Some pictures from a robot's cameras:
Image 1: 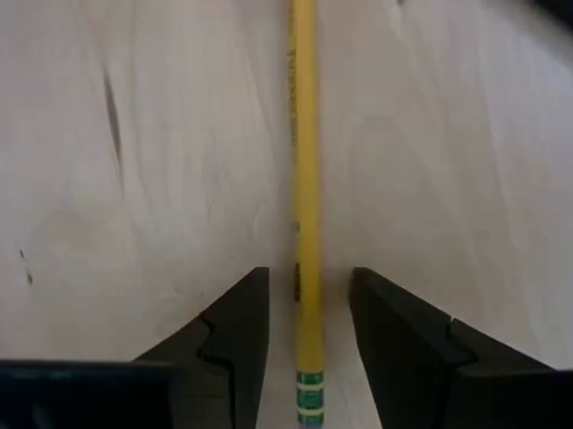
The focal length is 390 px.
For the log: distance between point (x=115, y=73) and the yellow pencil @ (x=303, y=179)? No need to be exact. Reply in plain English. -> Point (x=115, y=73) and the yellow pencil @ (x=303, y=179) sit about 6 centimeters from each other.
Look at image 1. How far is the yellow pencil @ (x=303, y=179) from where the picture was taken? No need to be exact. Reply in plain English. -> Looking through the camera, the yellow pencil @ (x=303, y=179) is about 10 centimeters away.
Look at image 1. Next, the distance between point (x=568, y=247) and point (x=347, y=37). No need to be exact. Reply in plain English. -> The straight-line distance between point (x=568, y=247) and point (x=347, y=37) is 9 centimeters.
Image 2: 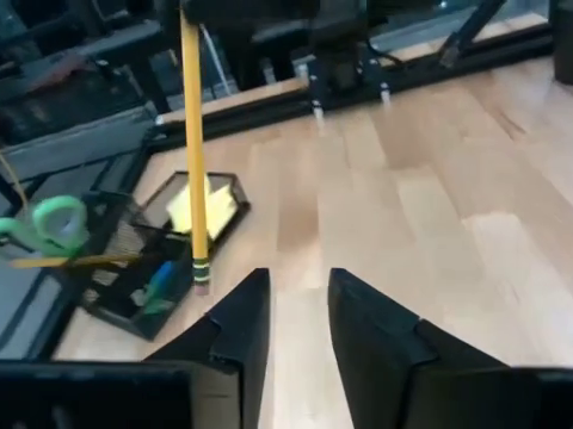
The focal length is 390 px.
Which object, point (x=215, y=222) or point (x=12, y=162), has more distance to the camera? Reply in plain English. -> Between point (x=215, y=222) and point (x=12, y=162), the one lying at greater depth is point (x=12, y=162).
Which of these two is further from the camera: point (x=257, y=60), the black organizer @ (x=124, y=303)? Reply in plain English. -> Looking at point (x=257, y=60) and the black organizer @ (x=124, y=303), the one further back is point (x=257, y=60).
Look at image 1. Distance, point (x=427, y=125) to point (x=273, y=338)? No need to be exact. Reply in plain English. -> As the crow flies, point (x=427, y=125) to point (x=273, y=338) is 7 centimeters.
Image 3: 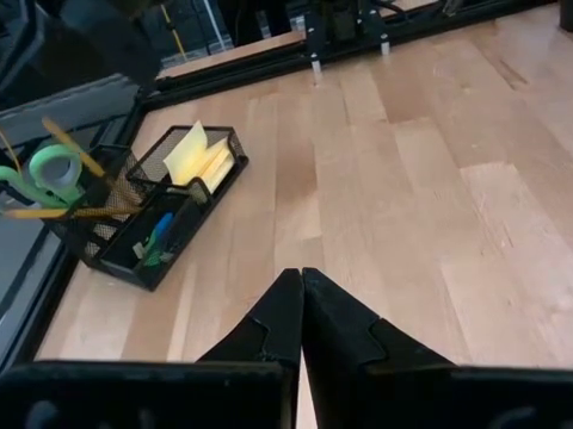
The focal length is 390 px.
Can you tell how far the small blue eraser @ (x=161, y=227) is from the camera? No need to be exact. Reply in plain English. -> Looking through the camera, the small blue eraser @ (x=161, y=227) is about 38 centimeters away.
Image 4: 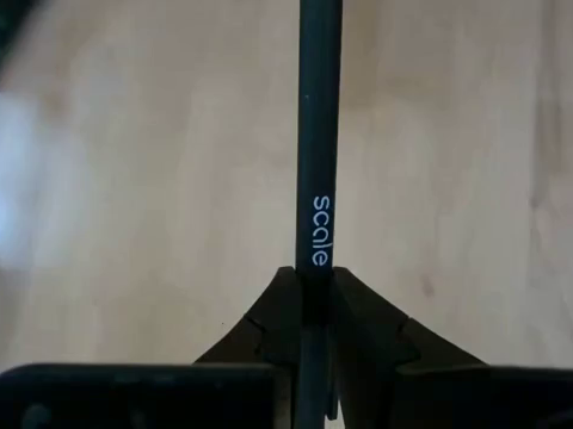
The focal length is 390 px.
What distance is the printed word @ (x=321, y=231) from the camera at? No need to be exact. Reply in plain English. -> The z-distance from the camera to the printed word @ (x=321, y=231) is 9 centimeters.
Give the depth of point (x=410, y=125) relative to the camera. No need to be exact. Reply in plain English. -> In camera coordinates, point (x=410, y=125) has a depth of 25 centimeters.
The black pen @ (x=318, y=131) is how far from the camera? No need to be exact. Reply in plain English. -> The black pen @ (x=318, y=131) sits 9 centimeters from the camera.
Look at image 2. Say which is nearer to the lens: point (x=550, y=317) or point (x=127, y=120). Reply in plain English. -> Weighing point (x=550, y=317) against point (x=127, y=120) for camera distance, the nearer is point (x=550, y=317).
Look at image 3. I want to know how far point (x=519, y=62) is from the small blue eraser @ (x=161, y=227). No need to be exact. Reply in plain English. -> The distance separating point (x=519, y=62) and the small blue eraser @ (x=161, y=227) is roughly 47 centimeters.
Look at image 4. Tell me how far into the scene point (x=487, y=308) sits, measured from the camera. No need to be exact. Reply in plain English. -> Point (x=487, y=308) sits 22 centimeters from the camera.
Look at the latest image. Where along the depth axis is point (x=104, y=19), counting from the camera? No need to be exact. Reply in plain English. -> Looking through the camera, point (x=104, y=19) is about 35 centimeters away.
